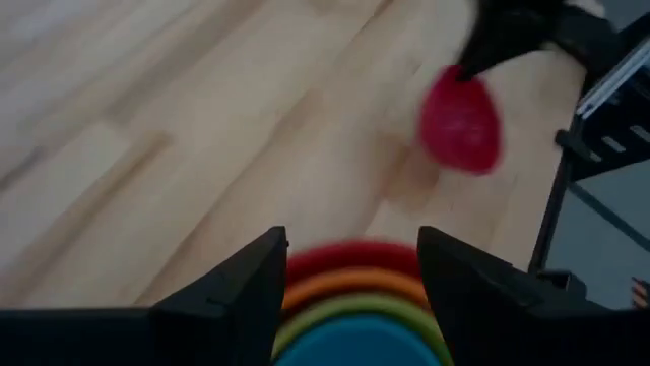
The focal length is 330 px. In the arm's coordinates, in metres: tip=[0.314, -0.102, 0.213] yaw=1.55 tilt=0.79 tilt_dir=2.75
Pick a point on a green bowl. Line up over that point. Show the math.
Green bowl: at (396, 308)
Going straight down, the gripper lands at: (259, 288)
Error right in the picture ~ 0.087 m
Error up in the picture ~ -0.018 m
Picture right, in the arm's axes = (cos(yaw), sin(yaw)) = (cos(1.55), sin(1.55)) = (0.021, 1.000)
Picture up, in the arm's axes = (-sin(yaw), cos(yaw)) = (-1.000, 0.021)
Move = error right * picture right + error up * picture up = 0.087 * (0.021, 1.000) + (-0.018) * (-1.000, 0.021) = (0.020, 0.087) m
Target = tip + move = (0.314, -0.102) + (0.020, 0.087) = (0.334, -0.015) m
Length of the move = sqrt(0.020**2 + 0.087**2) = 0.089 m
Lined up before the move (within 0.02 m)? 0.089 >= 0.02, so no
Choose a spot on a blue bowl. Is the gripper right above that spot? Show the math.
Blue bowl: at (362, 340)
Going straight down, the gripper lands at: (259, 288)
Error right in the picture ~ 0.065 m
Error up in the picture ~ -0.040 m
Picture right, in the arm's axes = (cos(yaw), sin(yaw)) = (cos(1.55), sin(1.55)) = (0.021, 1.000)
Picture up, in the arm's axes = (-sin(yaw), cos(yaw)) = (-1.000, 0.021)
Move = error right * picture right + error up * picture up = 0.065 * (0.021, 1.000) + (-0.040) * (-1.000, 0.021) = (0.041, 0.064) m
Target = tip + move = (0.314, -0.102) + (0.041, 0.064) = (0.355, -0.038) m
Length of the move = sqrt(0.041**2 + 0.064**2) = 0.076 m
Lined up (within 0.02 m)? 0.076 >= 0.02, so no
